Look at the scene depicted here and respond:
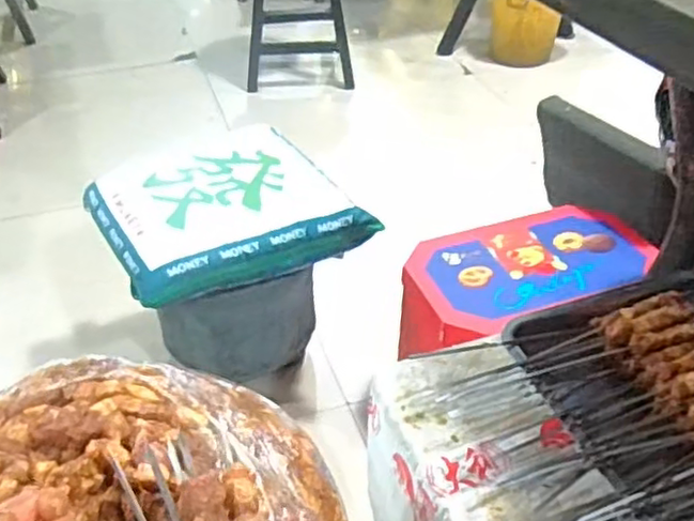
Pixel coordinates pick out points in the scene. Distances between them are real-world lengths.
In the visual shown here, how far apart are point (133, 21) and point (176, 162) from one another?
1.313 meters

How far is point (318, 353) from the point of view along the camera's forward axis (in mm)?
1233

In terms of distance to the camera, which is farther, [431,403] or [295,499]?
[431,403]

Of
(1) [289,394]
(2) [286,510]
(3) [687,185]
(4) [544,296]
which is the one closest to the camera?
(2) [286,510]

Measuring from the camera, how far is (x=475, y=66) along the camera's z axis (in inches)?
78.20

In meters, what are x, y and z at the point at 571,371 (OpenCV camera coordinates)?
(0.234, 0.119, 0.734)

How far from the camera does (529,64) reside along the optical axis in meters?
1.946

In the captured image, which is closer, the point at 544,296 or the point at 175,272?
the point at 175,272

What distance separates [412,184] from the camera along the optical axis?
5.037 feet

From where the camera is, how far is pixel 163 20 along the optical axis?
2.203 metres

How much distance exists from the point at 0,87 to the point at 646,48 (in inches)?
69.67

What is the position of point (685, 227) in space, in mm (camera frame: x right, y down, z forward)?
(384, -35, 817)

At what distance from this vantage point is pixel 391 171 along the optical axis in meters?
1.573

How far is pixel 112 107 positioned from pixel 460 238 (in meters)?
1.176

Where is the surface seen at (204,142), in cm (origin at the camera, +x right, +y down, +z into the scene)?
(-35.8, -28.9, 173.1)

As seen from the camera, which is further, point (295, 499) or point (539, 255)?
point (539, 255)

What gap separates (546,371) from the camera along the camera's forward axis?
707 mm

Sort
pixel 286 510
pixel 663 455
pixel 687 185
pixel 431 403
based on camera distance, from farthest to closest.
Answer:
pixel 687 185 → pixel 431 403 → pixel 663 455 → pixel 286 510

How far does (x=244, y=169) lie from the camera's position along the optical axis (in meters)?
1.034

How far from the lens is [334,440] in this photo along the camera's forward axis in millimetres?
1042

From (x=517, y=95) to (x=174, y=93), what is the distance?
2.992 feet

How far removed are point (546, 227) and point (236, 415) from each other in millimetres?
730

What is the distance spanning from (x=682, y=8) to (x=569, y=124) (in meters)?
0.611
